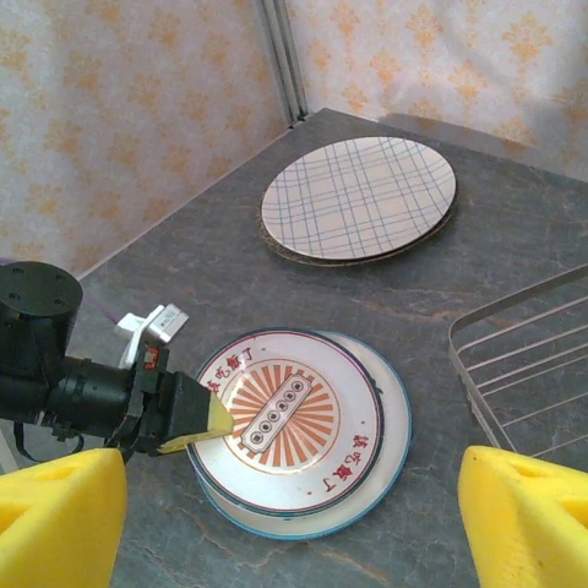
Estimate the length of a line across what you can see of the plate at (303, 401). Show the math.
True size: about 17.8 cm
Edges: (277, 514), (299, 329)
Size in the image = sqrt((299 - 277)^2 + (514 - 329)^2) = 186 px
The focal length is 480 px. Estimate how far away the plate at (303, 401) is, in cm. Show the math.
Distance = focal length * true size / size in the image = 480 * 17.8 / 186 = 45.9 cm
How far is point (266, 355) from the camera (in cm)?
48.8
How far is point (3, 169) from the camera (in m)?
0.643
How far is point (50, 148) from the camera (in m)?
0.671
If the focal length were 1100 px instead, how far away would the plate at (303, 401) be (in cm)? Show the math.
Distance = focal length * true size / size in the image = 1100 * 17.8 / 186 = 105.3 cm
